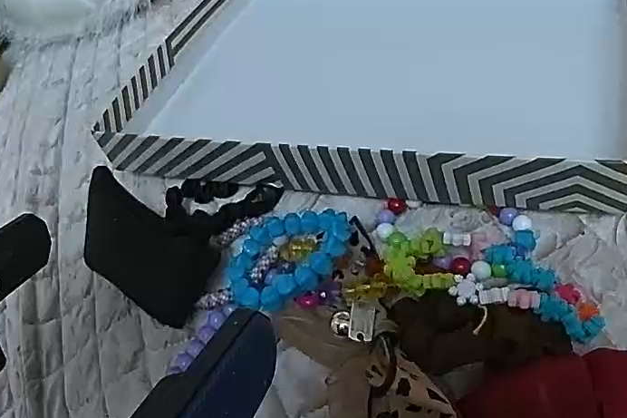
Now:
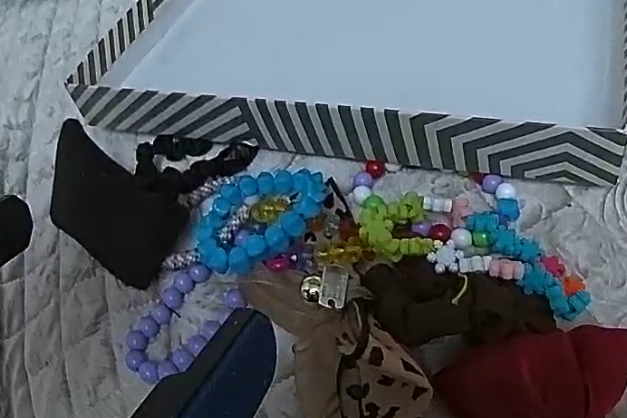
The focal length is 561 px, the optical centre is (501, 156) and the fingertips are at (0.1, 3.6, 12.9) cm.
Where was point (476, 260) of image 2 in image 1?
[494, 292]
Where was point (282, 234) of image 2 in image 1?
[310, 272]
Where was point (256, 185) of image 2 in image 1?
[284, 226]
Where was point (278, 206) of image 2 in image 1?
[306, 245]
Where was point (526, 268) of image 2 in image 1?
[542, 297]
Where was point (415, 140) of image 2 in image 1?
[433, 179]
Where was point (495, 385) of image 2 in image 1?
[514, 407]
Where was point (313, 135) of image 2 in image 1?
[335, 176]
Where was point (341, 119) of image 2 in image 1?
[361, 160]
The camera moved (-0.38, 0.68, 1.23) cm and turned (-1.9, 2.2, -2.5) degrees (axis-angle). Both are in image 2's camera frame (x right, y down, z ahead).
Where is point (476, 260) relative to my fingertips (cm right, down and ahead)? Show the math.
In image 1: (494, 292)
Lens distortion: small
Without the rotation = (494, 292) rotated by (1.9, -2.2, 2.5) degrees = (467, 272)
Shift in y = 272 - 260 = 12 px
Pixels from centre = 272 - 156 = 116 px
Depth = (focal length × move down - pixels from centre × move ahead) / shift = (561 × 0.68 - 116 × 1.23) / 12 = (381.48 - 142.68) / 12 = 238.8 / 12 = 19.9 cm
Right of the camera = (x - centre x) × depth / focal length = (476 - 501) × 19.9 / 561 = -0.9 cm
Down from the camera = (y - centre y) × depth / focal length = (260 - 156) × 19.9 / 561 = 3.7 cm
Offset = (right, down, depth) - fingertips = (-0.9, 3.7, 19.9) - (0.1, 3.6, 12.9) = (-1.0, 0.1, 7.0) cm
Between the fingers? no
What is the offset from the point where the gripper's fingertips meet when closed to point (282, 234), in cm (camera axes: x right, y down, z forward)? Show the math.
In image 1: (310, 272)
Lens distortion: too large to triangulate
Depth by eye ≈ 21.2 cm
Right of the camera ≈ -8.8 cm
Down from the camera ≈ 3.1 cm
Offset = (right, down, depth) - fingertips = (-8.8, 3.1, 21.2) - (0.1, 3.6, 12.9) = (-8.9, -0.5, 8.3) cm
Between the fingers? no
